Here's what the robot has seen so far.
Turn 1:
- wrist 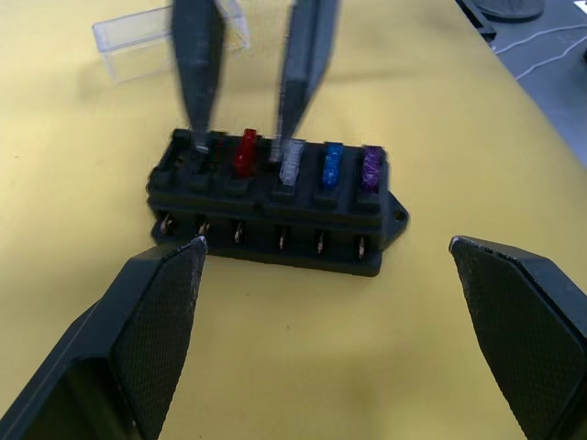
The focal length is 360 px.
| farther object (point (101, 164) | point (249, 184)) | Point (101, 164) |
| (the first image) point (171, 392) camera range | 76 mm |
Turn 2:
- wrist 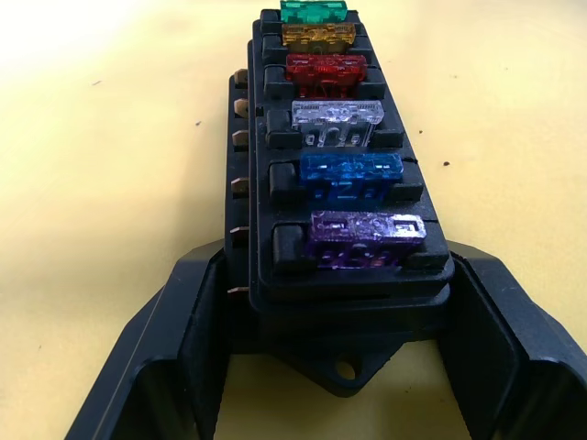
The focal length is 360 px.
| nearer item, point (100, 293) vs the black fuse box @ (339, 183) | The black fuse box @ (339, 183) |
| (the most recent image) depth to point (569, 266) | 102 mm |
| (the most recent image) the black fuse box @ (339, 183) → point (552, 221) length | 80 mm |
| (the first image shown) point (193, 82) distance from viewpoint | 129 mm |
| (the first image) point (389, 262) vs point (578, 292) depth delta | 92 mm |
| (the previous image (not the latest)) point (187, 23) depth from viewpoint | 128 mm |
